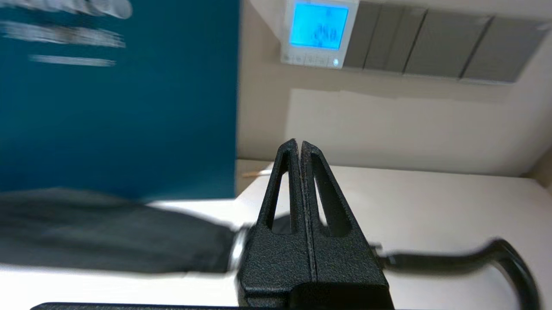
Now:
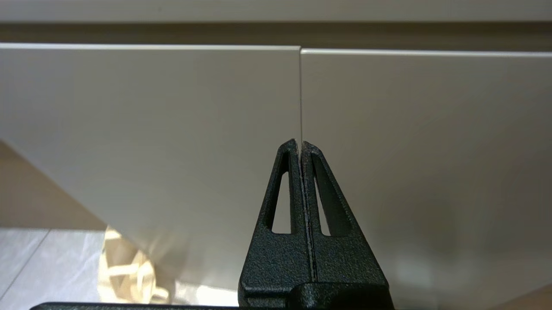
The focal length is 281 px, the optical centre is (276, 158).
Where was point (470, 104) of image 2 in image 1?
out of view
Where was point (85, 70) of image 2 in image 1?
out of view
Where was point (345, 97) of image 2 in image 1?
out of view
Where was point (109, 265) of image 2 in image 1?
out of view
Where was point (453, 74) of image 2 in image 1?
out of view
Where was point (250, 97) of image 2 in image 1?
out of view
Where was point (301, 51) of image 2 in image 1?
out of view
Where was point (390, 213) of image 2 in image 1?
out of view
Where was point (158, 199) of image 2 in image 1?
out of view
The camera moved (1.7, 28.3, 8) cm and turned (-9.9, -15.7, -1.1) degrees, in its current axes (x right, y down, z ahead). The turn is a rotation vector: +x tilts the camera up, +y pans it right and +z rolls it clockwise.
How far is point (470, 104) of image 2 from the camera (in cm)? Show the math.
In image 1: out of view, so can't triangulate
Depth ≈ 25.8 cm
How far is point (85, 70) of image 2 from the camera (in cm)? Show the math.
In image 1: out of view, so can't triangulate
Depth ≈ 28.7 cm
